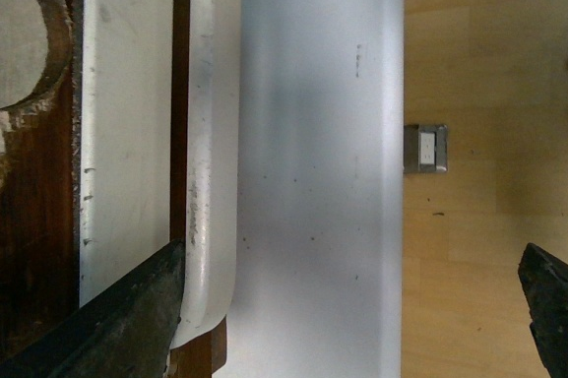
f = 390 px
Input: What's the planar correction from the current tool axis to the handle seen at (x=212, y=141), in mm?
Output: Move the gripper 37 mm left and 25 mm up.
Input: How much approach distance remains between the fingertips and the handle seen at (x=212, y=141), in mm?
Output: Looks like 17 mm.
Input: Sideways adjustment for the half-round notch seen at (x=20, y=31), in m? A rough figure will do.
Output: Maybe 0.08 m left.
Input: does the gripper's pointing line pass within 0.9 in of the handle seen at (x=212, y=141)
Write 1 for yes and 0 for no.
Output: 0
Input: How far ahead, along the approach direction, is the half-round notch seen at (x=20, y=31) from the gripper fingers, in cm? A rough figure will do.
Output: 2 cm or so.
